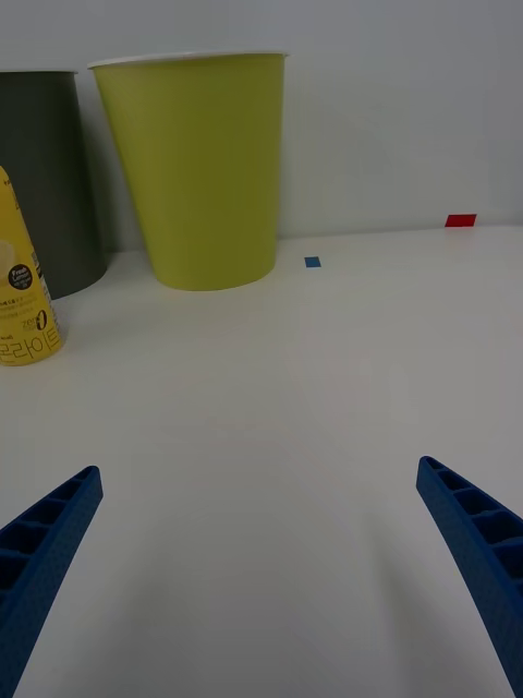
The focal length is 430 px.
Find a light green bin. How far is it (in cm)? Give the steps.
Position in the image: (203, 165)
Edges: (186, 53), (198, 290)
Apparent size = sqrt((198 - 186)^2 + (290 - 53)^2) = 237 px
Physical size ≈ 22.8 cm
Distance from the camera = focal length * physical size / apparent size = 430 * 22.8 / 237 = 41.4 cm
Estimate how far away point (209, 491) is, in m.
0.252
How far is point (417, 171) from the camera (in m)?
0.602
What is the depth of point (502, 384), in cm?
32.0
